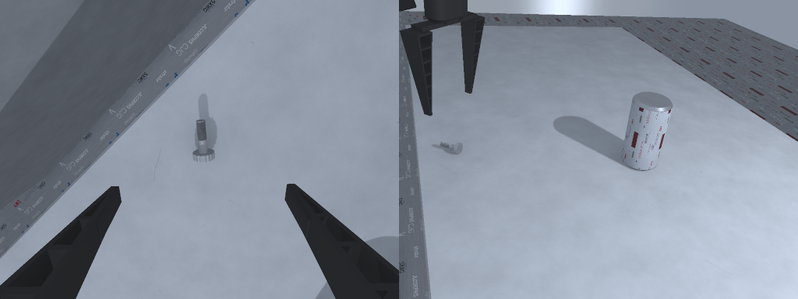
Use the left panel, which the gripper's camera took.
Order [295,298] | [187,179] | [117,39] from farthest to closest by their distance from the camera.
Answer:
1. [117,39]
2. [295,298]
3. [187,179]

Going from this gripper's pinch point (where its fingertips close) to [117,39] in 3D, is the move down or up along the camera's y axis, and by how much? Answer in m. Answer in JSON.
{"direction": "up", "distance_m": 0.258}

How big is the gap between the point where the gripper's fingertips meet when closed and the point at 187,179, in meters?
0.099

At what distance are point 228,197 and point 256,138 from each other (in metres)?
0.065

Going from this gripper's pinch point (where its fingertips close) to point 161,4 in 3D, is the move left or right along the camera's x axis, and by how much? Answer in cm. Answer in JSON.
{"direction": "left", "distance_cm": 8.9}

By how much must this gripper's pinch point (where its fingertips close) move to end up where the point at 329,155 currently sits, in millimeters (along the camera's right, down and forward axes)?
(115, -18, 84)

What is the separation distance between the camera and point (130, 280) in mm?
281

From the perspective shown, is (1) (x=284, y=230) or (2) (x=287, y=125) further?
(1) (x=284, y=230)

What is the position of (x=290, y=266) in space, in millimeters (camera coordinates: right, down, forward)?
(99, 126, 264)

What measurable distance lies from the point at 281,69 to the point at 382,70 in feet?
0.258

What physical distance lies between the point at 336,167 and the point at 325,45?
4.16 inches

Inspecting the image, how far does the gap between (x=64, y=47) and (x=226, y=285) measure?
0.398m

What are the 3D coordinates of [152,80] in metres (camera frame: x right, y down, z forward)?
(-0.207, -0.303, 1.077)

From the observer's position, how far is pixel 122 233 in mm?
258

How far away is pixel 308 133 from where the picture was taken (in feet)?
0.698

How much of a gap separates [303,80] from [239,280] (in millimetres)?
219

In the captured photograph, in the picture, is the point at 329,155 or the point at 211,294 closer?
the point at 329,155

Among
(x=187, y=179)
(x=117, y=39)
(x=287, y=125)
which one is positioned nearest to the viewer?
(x=287, y=125)

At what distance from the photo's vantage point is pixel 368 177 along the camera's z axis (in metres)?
0.225

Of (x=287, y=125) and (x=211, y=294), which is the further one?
(x=211, y=294)

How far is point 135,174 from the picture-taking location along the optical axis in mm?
234

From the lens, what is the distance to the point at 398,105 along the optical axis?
7.94 inches

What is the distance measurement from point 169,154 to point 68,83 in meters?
0.388

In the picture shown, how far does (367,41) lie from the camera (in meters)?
0.186

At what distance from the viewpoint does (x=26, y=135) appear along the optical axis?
541 mm

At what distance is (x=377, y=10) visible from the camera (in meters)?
0.179

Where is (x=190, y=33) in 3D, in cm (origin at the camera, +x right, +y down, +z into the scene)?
(-3.7, -47.8, 100.6)
